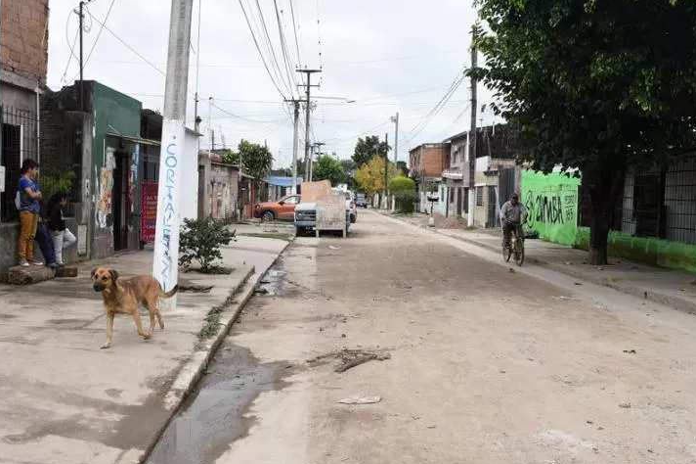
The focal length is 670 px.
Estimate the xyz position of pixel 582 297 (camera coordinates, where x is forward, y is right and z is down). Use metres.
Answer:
(11.80, 4.13, 1.14)

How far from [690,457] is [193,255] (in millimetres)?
9502

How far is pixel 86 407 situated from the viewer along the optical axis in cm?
493

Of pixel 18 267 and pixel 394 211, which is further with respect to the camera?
pixel 394 211

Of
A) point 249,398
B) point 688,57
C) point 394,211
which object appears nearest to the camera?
point 249,398

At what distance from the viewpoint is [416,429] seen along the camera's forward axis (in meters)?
4.83

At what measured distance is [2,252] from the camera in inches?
395

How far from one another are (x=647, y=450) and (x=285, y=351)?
3855 millimetres

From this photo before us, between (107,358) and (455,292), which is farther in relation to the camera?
(455,292)

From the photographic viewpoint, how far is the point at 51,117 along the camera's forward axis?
41.0ft

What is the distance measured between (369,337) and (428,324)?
1.14 meters

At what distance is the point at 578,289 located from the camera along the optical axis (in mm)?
12843

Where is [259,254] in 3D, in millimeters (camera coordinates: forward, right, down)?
(17798, -2363, 582)

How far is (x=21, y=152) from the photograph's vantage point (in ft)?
36.6

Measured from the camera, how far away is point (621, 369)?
662 centimetres

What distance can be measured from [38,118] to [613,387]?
1023cm

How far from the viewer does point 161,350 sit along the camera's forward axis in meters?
6.67

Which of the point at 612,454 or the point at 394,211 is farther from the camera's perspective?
the point at 394,211

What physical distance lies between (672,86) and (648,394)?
611 cm

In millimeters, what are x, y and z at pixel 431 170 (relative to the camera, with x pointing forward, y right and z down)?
(69695, 8776, -6432)

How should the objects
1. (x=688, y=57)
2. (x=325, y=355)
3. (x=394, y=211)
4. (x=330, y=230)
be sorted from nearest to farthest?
(x=325, y=355) < (x=688, y=57) < (x=330, y=230) < (x=394, y=211)

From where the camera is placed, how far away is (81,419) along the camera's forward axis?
4.70 metres

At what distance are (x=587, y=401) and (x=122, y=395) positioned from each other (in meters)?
3.73
